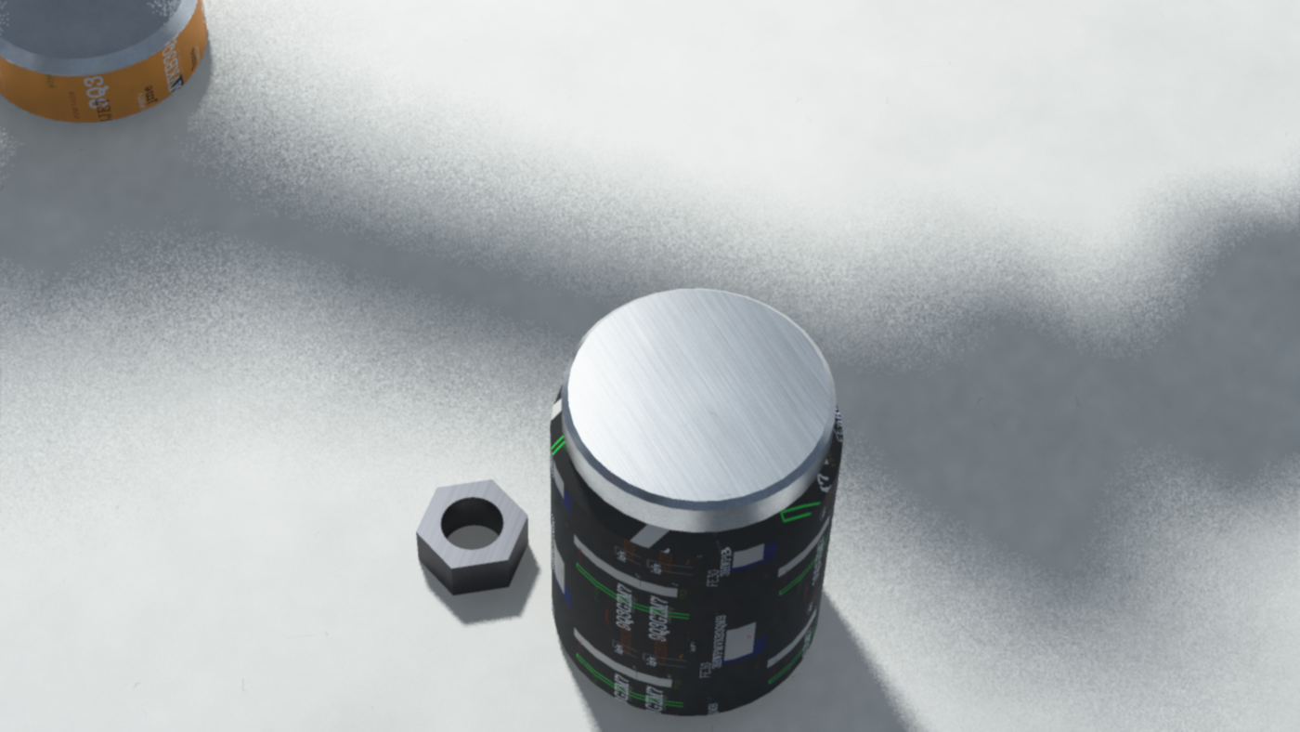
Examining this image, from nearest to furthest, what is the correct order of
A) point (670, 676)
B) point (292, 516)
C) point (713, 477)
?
point (713, 477)
point (670, 676)
point (292, 516)

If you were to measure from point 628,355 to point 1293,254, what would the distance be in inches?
12.03

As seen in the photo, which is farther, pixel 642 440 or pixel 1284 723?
pixel 1284 723

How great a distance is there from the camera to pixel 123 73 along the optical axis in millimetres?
967

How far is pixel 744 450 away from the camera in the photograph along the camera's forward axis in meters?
0.761

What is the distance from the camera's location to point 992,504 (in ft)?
2.941

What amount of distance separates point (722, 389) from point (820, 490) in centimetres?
4.1

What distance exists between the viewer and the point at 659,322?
78.8cm

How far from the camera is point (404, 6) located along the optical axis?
102.9 cm

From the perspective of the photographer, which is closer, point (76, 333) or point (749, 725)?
point (749, 725)

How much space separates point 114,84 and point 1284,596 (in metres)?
0.453

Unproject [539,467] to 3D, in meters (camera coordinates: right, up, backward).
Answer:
(-0.037, -0.035, -0.901)

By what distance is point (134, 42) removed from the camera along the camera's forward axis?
96.6 cm

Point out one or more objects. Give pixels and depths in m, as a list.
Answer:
- jar (692, 500): 0.750 m

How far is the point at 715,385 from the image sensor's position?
77.4 cm

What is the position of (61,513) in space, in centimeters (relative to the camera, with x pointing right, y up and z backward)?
(-19.6, -4.9, -88.5)

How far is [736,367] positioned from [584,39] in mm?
278

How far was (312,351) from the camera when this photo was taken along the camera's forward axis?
36.53 inches
